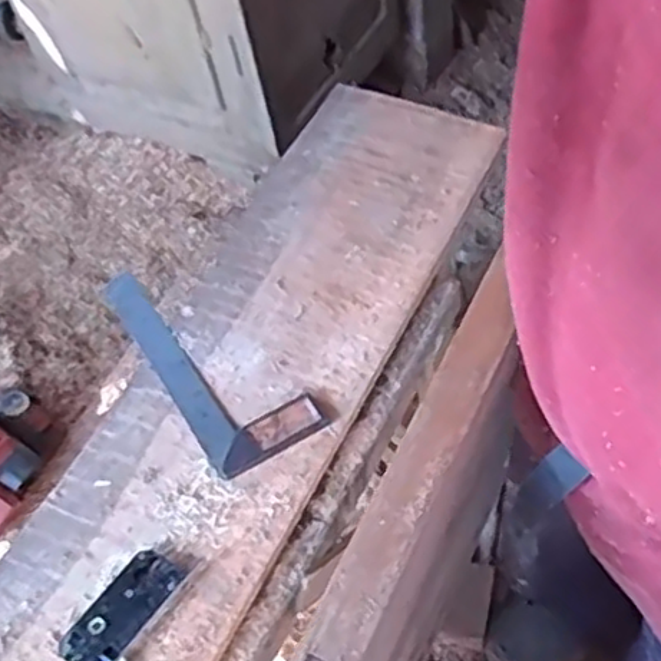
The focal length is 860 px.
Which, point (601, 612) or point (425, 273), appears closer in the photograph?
point (425, 273)

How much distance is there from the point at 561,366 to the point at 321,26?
52.97 inches

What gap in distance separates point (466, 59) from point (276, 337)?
137.1 centimetres

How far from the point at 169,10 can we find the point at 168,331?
0.669m

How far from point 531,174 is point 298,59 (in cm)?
131.2

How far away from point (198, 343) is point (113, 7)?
776mm

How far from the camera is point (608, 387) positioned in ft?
1.122

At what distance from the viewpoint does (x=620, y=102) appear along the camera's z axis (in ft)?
0.891

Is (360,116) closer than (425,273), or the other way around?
(425,273)

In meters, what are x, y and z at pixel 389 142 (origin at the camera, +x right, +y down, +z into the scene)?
(0.078, -0.234, 1.142)

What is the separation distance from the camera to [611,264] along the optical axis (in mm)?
306

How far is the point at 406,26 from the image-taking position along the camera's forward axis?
1.862 m

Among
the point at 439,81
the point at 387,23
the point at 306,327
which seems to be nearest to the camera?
the point at 306,327

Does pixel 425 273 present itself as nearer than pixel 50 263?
Yes

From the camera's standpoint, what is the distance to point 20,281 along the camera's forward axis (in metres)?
1.547

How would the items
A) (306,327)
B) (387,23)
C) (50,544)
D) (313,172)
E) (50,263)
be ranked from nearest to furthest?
(50,544) → (306,327) → (313,172) → (50,263) → (387,23)

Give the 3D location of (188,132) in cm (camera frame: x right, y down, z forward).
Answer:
(-24.8, -34.5, 165.1)

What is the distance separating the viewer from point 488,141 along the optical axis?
1102mm

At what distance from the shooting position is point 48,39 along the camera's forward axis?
65.22 inches

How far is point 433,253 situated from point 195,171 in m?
0.789

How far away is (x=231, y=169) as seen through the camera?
166.6cm

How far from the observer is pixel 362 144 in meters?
1.142

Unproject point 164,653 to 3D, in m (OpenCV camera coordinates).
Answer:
(-0.152, 0.294, 0.765)
